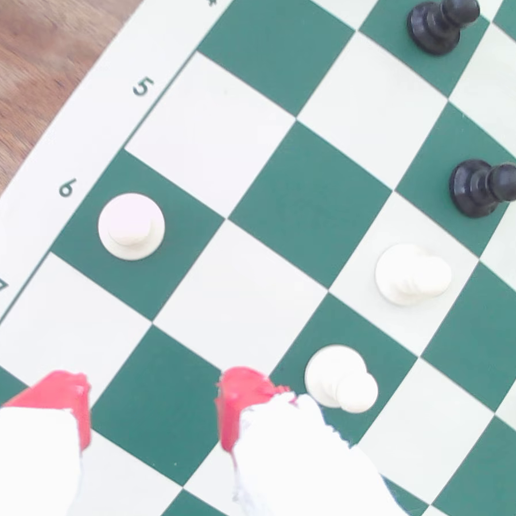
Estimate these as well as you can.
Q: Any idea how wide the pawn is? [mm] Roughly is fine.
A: 19
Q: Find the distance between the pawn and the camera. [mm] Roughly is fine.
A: 199
